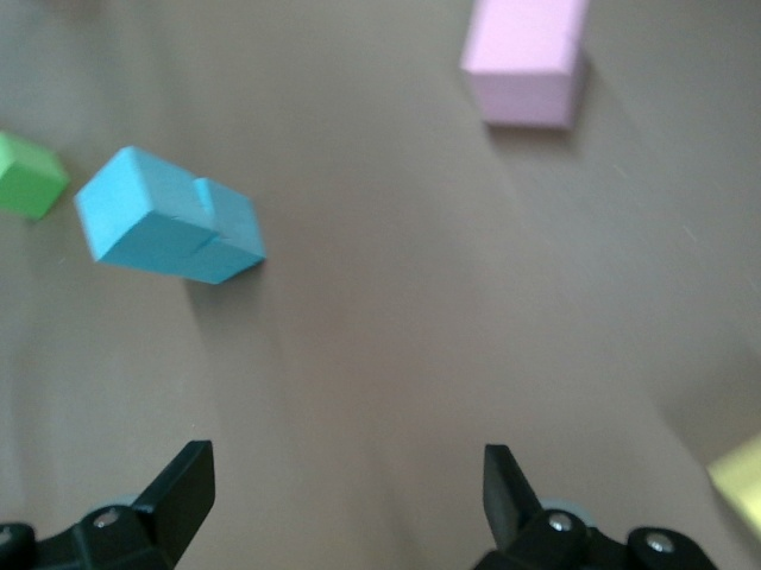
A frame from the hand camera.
I'd like to know the vertical offset, gripper frame, from my fingers' line to the top block at (521,56).
1. 0.183 meters up
2. 0.183 meters down
1
Should you shift left or right to be lined up with the top block at (521,56)?
1. left
2. right
2
i need the depth for the top block at (521,56)
1. 0.271 meters
2. 0.397 meters
3. 0.582 meters
4. 0.185 meters
1
